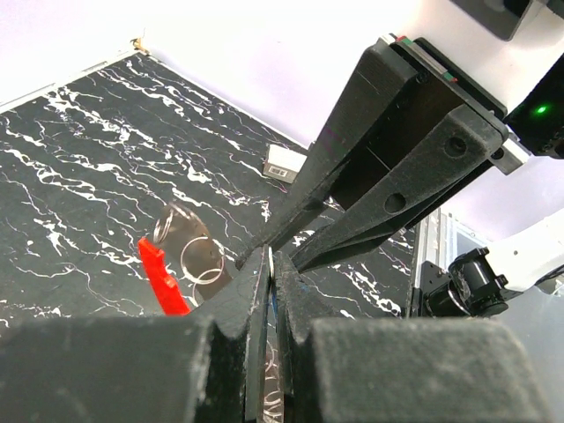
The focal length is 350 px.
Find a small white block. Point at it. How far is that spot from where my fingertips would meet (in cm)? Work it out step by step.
Where the fingertips would meet: pixel (271, 257), depth ≈ 14.9 cm
Small white block: pixel (284, 164), depth ≈ 63.6 cm
Ahead = object depth - fingertip depth = 63.6 - 14.9 = 48.7 cm
Right of the fingertips ≈ 1.7 cm
Down from the fingertips ≈ -11.0 cm
Distance = √(ahead² + right² + down²) = √(48.7² + 1.7² + (-11.0)²) = 50.0 cm
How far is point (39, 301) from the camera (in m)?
0.377
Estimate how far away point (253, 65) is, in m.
0.728
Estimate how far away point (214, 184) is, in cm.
58.5
